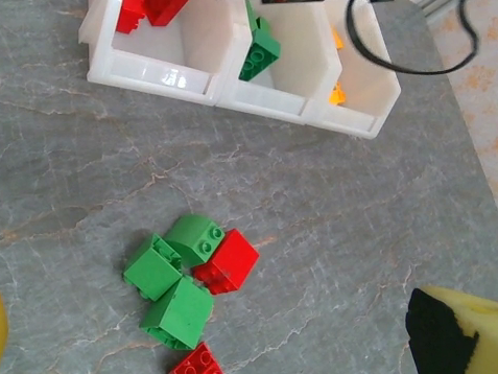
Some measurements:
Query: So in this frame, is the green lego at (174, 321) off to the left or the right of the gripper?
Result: Left.
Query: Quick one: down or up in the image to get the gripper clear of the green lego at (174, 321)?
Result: Up.
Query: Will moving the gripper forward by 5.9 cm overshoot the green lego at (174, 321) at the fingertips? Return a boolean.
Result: False
